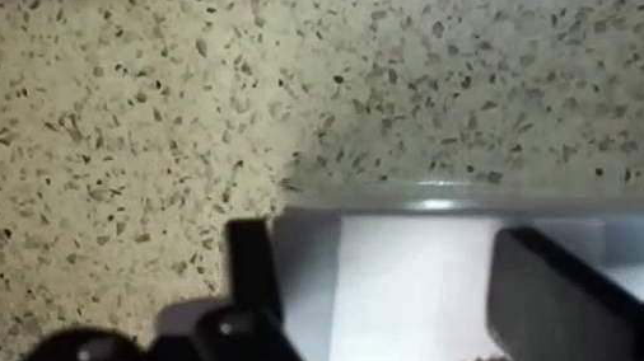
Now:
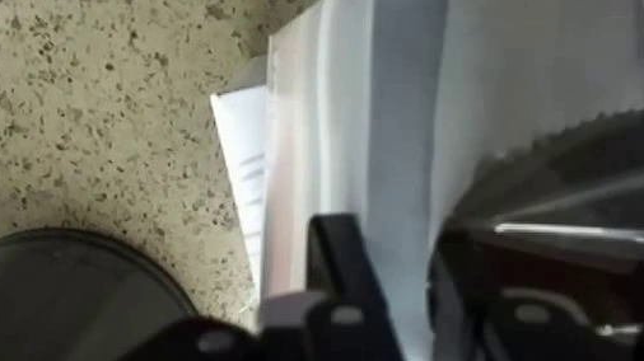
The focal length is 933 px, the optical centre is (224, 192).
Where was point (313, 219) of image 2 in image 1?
moved
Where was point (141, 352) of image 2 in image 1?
on the gripper
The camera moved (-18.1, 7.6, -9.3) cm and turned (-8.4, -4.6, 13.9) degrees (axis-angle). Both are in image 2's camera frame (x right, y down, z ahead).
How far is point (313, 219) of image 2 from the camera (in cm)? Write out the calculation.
Same point in image 1: it moved, so can't triangulate
Depth by eye: about 16.5 cm
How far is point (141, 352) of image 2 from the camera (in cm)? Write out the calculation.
Same point in image 1: it moves with the camera, so can't triangulate
Depth by eye: about 12.0 cm
